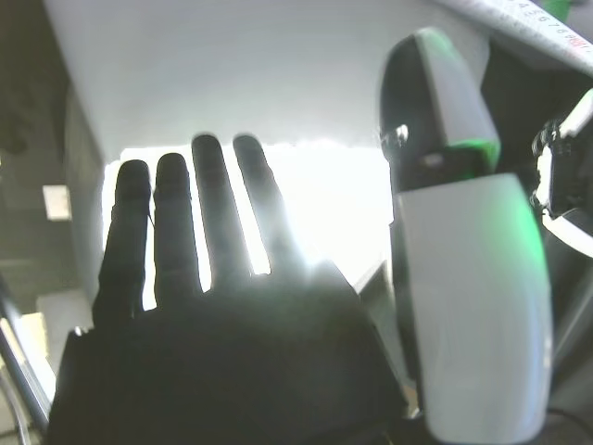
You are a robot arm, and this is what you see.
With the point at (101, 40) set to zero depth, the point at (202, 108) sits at 0.075 meters.
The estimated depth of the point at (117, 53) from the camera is 0.256 meters.
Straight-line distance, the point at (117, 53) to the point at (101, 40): 0.015 meters.
